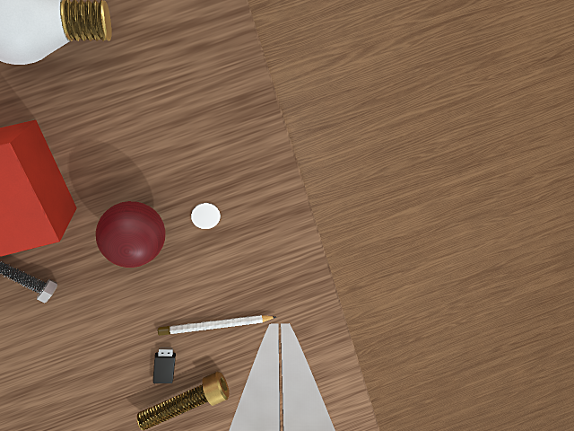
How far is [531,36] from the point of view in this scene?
1251mm

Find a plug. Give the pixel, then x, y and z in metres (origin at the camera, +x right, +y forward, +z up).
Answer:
(164, 365), at (-0.127, 0.470, -0.155)

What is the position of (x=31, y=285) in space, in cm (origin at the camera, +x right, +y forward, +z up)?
(-22.2, 39.6, -6.1)

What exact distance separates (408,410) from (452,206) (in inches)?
36.91

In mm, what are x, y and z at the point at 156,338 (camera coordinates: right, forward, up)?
(-133, 463, -124)

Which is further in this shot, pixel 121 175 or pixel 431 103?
pixel 431 103

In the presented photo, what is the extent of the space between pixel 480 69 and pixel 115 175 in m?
1.180

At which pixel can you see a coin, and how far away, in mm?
(205, 215), 409 mm

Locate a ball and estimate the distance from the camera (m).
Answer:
(130, 234), 0.350 m

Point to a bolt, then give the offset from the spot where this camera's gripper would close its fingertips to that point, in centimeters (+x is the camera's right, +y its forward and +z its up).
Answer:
(26,280), offset (-22.3, 23.4, -1.2)

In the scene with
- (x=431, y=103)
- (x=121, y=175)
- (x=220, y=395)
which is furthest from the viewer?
(x=431, y=103)

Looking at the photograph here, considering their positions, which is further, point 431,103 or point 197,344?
point 431,103

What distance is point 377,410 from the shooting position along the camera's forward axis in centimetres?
184.8

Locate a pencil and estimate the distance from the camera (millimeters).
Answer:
[213,324], 459 millimeters

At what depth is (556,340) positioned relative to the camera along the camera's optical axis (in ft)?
6.091

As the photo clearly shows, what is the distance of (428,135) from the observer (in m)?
1.329

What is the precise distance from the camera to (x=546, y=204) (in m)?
1.527

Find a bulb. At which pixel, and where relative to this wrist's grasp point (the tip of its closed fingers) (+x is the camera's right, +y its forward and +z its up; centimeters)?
[31, 26], offset (-15.3, 11.7, 16.0)

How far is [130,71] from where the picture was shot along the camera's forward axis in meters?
0.346

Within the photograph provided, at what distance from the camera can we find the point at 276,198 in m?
0.417

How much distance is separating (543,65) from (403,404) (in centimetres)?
135.1

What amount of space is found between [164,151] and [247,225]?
10.2 cm

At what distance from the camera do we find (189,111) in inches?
14.45
